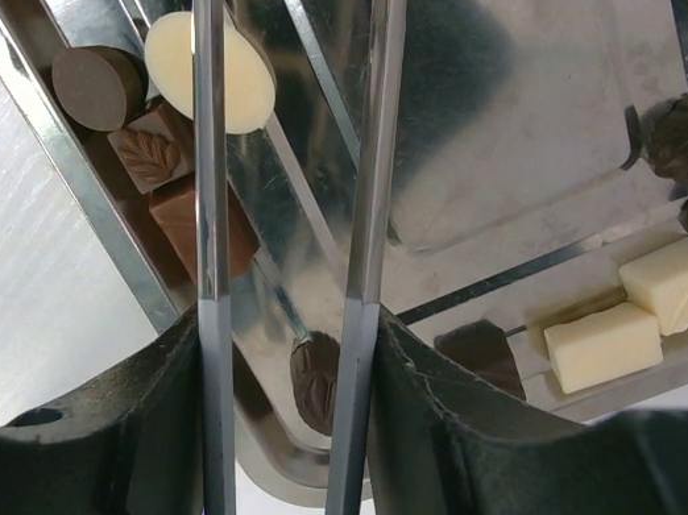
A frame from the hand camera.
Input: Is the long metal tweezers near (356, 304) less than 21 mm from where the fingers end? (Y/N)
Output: N
